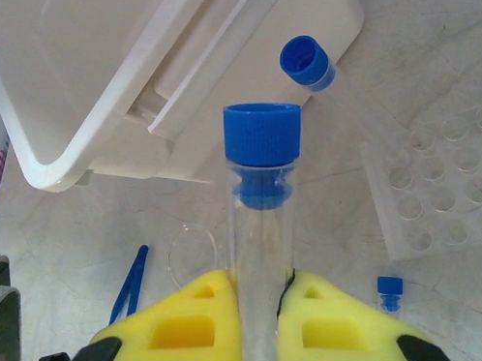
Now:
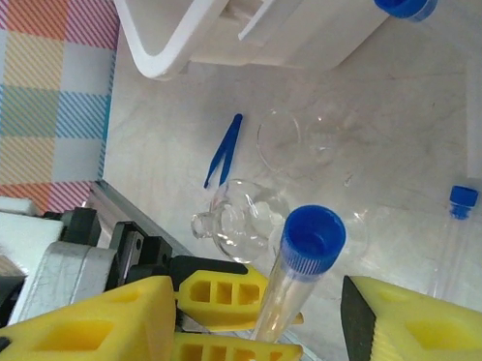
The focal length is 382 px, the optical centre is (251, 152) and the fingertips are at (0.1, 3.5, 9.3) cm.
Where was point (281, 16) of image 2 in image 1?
[191, 107]
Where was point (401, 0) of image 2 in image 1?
[306, 67]
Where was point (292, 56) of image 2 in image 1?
[200, 168]
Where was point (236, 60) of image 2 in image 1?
[141, 172]
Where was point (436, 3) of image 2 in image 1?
[333, 76]
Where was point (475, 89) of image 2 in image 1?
[374, 178]
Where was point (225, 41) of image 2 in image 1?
[130, 147]
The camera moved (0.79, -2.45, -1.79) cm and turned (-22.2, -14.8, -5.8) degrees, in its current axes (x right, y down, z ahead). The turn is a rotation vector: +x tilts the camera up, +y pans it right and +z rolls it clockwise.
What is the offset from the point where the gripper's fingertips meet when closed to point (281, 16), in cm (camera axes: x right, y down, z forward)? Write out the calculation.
In image 1: (191, 107)
Lens distortion: small
Without the rotation = (191, 107) rotated by (22.2, 14.8, 5.8) degrees = (304, -60)
Parallax in y = -60 − 16 = -76 px
Pixels from centre = -60 − 152 = -212 px
Depth = (focal length × move down − pixels from centre × move ahead) ÷ parallax = (382 × (-2.45) − (-212) × (-1.79)) ÷ (-76) = (-935.9 − 379.48) ÷ (-76) = -1315.38 ÷ (-76) = 17.3 cm
Right of the camera = (x − centre x) × depth ÷ focal length = (281 − 251) × 17.3 ÷ 382 = 1.4 cm
Down from the camera = (y − centre y) × depth ÷ focal length = (16 − 152) × 17.3 ÷ 382 = -6.2 cm
Offset = (right, down, depth) − fingertips = (1.4, -6.2, 17.3) − (0.1, 3.5, 9.3) = (1.3, -9.7, 8.0) cm
Would the fingertips close on that exact spot? no
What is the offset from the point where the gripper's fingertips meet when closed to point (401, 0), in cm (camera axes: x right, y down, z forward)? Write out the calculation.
In image 1: (306, 67)
Lens distortion: small
Without the rotation = (306, 67) rotated by (22.2, 14.8, 5.8) degrees = (457, -116)
Parallax in y = -116 − 0 = -116 px
Pixels from centre = -116 − 152 = -268 px
Depth = (focal length × move down − pixels from centre × move ahead) ÷ parallax = (382 × (-2.45) − (-268) × (-1.79)) ÷ (-116) = (-935.9 − 479.72) ÷ (-116) = -1415.62 ÷ (-116) = 12.2 cm
Right of the camera = (x − centre x) × depth ÷ focal length = (401 − 251) × 12.2 ÷ 382 = 4.8 cm
Down from the camera = (y − centre y) × depth ÷ focal length = (0 − 152) × 12.2 ÷ 382 = -4.9 cm
Offset = (right, down, depth) − fingertips = (4.8, -4.9, 12.2) − (0.1, 3.5, 9.3) = (4.7, -8.4, 2.9) cm
Would the fingertips close on that exact spot? no
